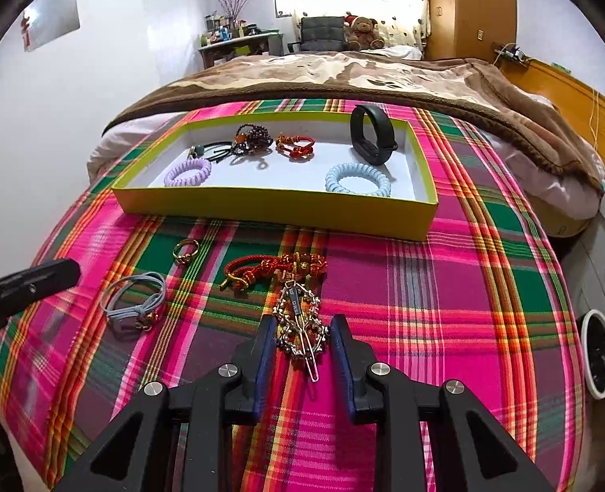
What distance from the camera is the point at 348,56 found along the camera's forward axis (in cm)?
121.4

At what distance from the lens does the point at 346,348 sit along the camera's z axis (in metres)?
0.090

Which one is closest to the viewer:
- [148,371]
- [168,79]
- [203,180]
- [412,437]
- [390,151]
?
[412,437]

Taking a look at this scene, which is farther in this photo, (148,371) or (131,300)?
(131,300)

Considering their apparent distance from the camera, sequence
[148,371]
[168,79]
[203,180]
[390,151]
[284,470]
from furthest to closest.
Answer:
1. [168,79]
2. [203,180]
3. [390,151]
4. [148,371]
5. [284,470]

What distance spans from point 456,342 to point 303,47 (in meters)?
2.630

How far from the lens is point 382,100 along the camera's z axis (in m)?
0.448

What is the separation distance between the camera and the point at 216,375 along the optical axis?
7.1 cm

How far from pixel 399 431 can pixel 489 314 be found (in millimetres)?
117

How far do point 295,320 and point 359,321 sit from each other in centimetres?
3.4

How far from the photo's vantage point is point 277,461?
0.080 meters

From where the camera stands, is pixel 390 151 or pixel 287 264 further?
pixel 390 151

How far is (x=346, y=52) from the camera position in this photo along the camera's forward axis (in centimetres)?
133.4

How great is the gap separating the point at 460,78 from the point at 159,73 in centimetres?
209.5

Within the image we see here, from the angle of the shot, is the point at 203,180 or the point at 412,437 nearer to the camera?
the point at 412,437

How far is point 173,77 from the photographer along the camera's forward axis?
1536 millimetres

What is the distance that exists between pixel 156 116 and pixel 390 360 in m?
0.762

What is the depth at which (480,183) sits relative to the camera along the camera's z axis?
0.667 ft

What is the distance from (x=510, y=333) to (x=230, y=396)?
0.159 meters

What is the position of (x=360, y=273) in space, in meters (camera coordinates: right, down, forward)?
(0.035, 0.016, 0.147)

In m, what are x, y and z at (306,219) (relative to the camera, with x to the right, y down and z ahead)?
(0.003, -0.018, 0.168)

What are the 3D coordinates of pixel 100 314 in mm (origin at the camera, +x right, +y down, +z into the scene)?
(-150, 48, 135)

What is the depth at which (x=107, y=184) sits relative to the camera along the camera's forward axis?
26.3 cm
